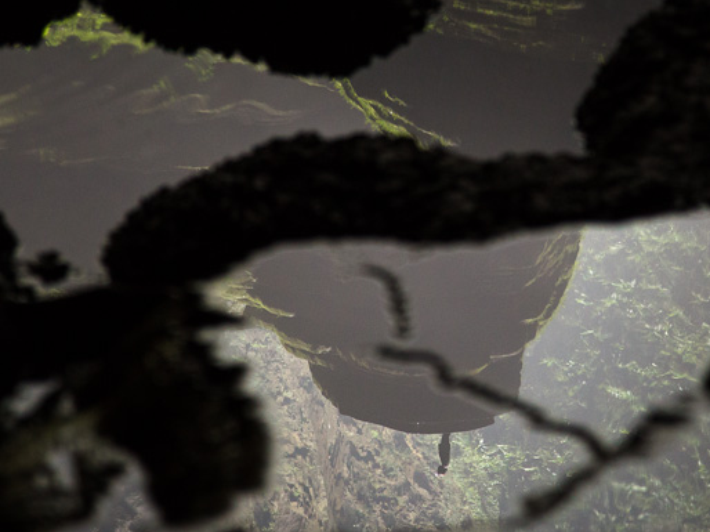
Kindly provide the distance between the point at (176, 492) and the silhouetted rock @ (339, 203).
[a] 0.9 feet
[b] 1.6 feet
b
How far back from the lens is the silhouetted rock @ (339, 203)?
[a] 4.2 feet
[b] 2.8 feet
a
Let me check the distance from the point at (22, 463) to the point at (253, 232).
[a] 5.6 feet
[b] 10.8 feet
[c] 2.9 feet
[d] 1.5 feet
d
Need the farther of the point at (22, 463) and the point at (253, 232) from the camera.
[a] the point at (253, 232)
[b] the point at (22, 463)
a
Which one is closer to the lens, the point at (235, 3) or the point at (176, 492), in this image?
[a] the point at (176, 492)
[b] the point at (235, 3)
a
